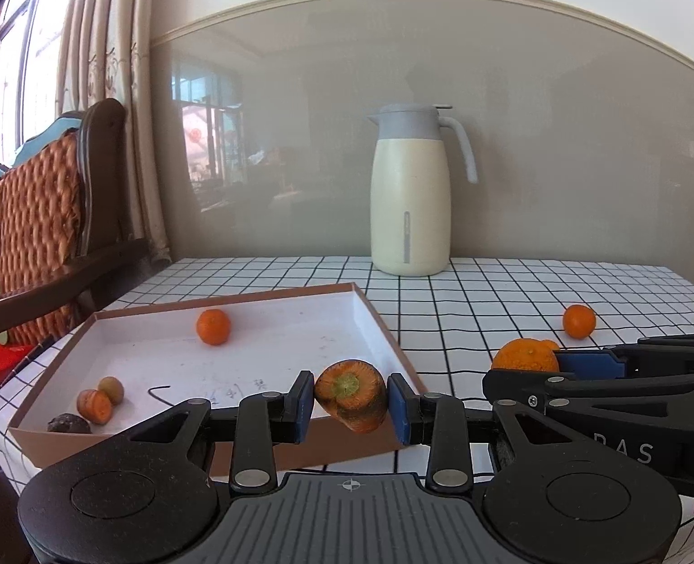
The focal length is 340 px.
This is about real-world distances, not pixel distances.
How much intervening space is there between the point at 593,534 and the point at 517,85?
2.280 ft

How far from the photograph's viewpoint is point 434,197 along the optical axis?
1.609 ft

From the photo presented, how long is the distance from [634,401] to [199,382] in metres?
0.319

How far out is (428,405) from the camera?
0.100 m

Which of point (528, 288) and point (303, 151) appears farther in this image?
point (303, 151)

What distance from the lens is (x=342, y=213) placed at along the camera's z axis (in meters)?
0.651

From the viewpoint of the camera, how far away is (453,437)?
0.074m

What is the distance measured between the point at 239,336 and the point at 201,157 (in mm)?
480

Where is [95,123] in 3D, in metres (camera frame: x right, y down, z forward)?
(-0.519, -0.335, 0.497)

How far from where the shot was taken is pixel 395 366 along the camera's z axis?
0.257 meters

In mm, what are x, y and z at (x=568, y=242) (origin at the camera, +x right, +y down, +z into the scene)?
(458, -88, 589)

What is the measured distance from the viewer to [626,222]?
0.545m

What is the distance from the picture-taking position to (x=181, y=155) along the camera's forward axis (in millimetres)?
655

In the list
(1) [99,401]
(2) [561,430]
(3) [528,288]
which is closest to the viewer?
(2) [561,430]

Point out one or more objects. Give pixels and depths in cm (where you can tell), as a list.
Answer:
- white tray (378,326): 30.1 cm
- dark fruit (69,425)
- woven cushion (40,213)
- small brown fruit (111,389): 23.9 cm
- cream thermos jug (410,190): 48.2 cm
- carrot stub (351,393): 13.9 cm

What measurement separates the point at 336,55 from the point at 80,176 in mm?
571

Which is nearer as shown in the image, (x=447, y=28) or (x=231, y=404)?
(x=231, y=404)

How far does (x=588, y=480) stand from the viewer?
0.154 ft
